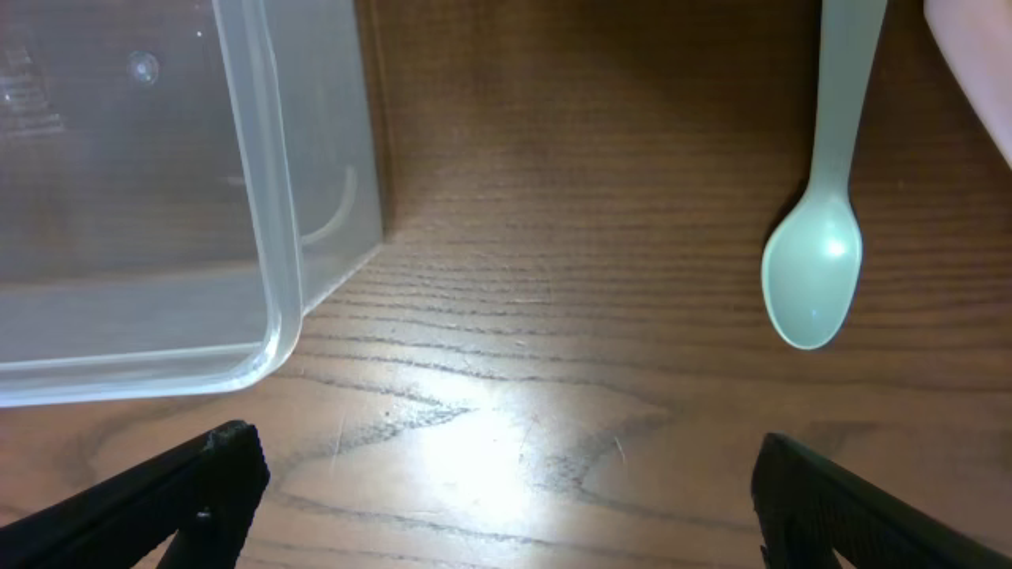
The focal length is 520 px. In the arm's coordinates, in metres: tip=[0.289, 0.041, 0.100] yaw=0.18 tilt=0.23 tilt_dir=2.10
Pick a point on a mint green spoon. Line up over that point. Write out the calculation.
Mint green spoon: pixel (813, 247)
Spot straight below the gripper: (525, 311)
Offset right in the picture ≈ 0.102 m
Offset up in the picture ≈ 0.029 m
Picture right, in the arm's axes = (cos(yaw), sin(yaw)) = (cos(0.18), sin(0.18)) = (0.984, 0.179)
Picture up, in the arm's axes = (-sin(yaw), cos(yaw)) = (-0.179, 0.984)
Move = offset right · picture right + offset up · picture up = 0.102 · (0.984, 0.179) + 0.029 · (-0.179, 0.984) = (0.095, 0.047) m
New position = tip + move = (0.289, 0.041) + (0.095, 0.047) = (0.384, 0.088) m
Distance to move = √(0.095² + 0.047²) = 0.106 m
Lined up before the move (within 0.02 m)? 0.106 ≥ 0.02, so no
